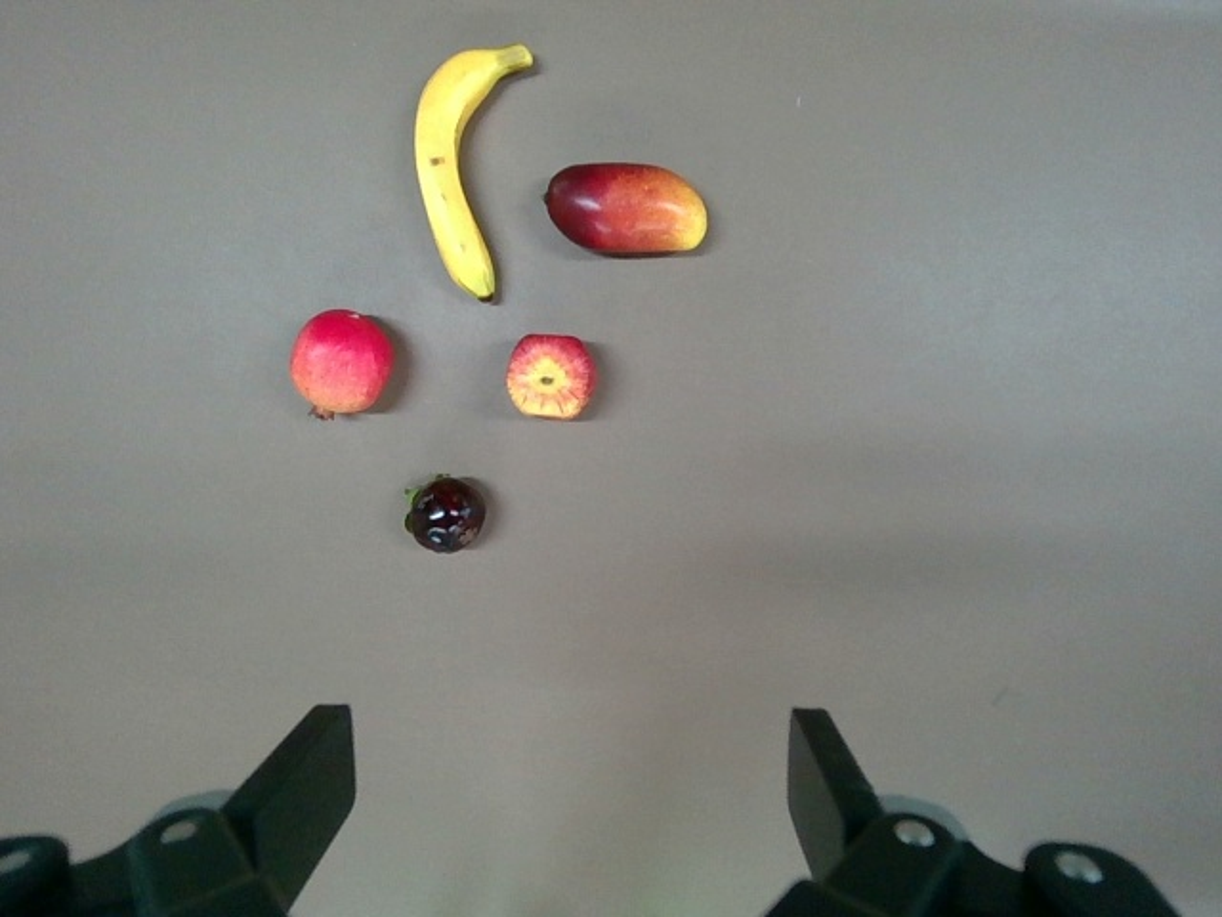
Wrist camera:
1. What is the true 3D distance from the banana near <464, 81> to the dark fruit near <447, 511> (cm)? Format: JSON
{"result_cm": 32.4}
2. From this photo, how wide is the dark fruit near <447, 511> (cm)? Format: JSON
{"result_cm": 6.0}
3. What is the depth value of the red fruit near <340, 362> (cm)? Format: JSON
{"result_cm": 54.5}
4. Tell me if the red fruit near <340, 362> is wider than 12cm. Format: JSON
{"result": false}
5. How far off is the small red-and-yellow apple near <548, 377> from the red fruit near <340, 362> (cm)? Format: JSON
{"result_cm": 15.4}
